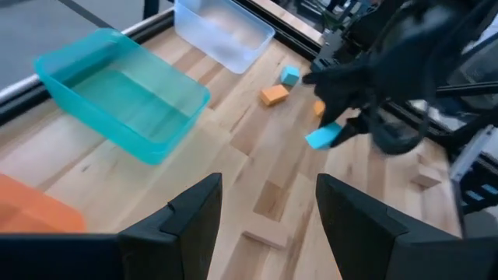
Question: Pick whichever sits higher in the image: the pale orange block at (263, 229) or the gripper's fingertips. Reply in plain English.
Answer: The gripper's fingertips are higher in the image.

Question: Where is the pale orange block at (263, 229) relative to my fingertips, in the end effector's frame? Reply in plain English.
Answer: Shift 0.7 cm to the right, 17.5 cm down and 18.7 cm forward.

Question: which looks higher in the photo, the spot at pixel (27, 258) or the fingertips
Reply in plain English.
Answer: The fingertips are higher in the photo.

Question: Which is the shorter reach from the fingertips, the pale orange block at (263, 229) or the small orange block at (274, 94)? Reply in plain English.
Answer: Nearer: the pale orange block

